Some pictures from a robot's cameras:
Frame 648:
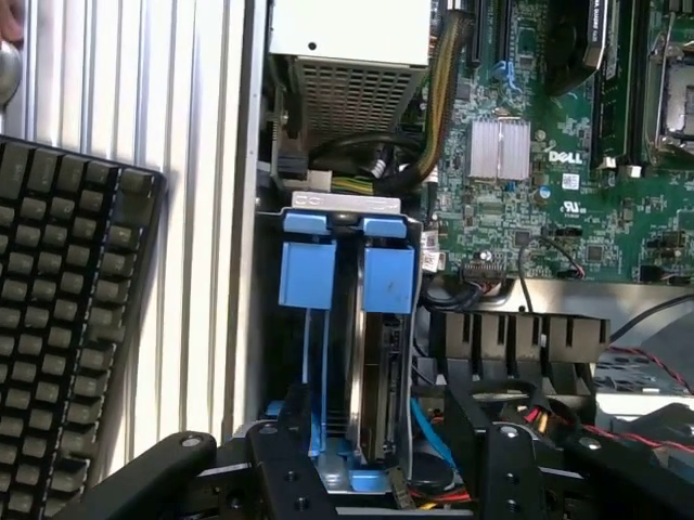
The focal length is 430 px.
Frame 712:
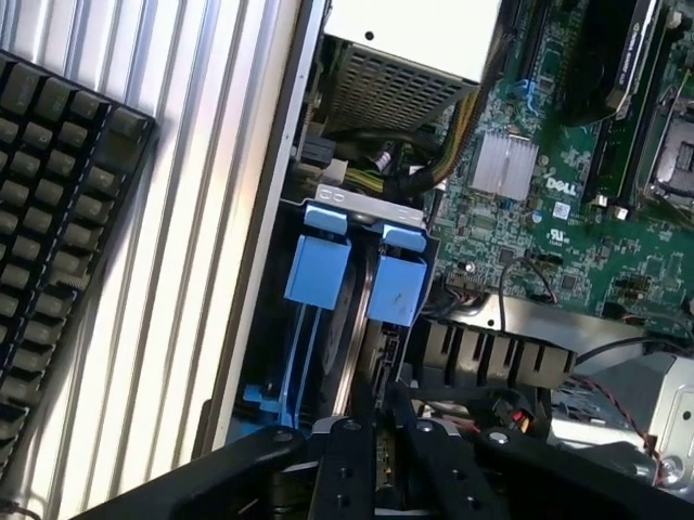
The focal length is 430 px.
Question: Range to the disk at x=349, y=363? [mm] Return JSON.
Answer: {"estimate_mm": 185}

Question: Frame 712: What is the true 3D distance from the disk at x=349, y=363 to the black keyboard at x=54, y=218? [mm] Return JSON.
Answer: {"estimate_mm": 216}

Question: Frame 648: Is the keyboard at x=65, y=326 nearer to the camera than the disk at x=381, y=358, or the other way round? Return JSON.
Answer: {"estimate": "disk"}

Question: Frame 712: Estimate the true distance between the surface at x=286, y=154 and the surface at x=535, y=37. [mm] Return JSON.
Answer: {"estimate_mm": 263}

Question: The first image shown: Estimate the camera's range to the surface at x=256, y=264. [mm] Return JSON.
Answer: {"estimate_mm": 167}

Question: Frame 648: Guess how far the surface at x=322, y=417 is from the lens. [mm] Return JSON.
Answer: {"estimate_mm": 214}

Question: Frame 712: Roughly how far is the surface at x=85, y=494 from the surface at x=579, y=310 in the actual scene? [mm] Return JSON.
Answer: {"estimate_mm": 414}

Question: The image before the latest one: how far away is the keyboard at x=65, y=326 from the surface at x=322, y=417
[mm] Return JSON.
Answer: {"estimate_mm": 204}

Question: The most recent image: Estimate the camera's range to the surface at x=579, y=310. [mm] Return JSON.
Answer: {"estimate_mm": 346}

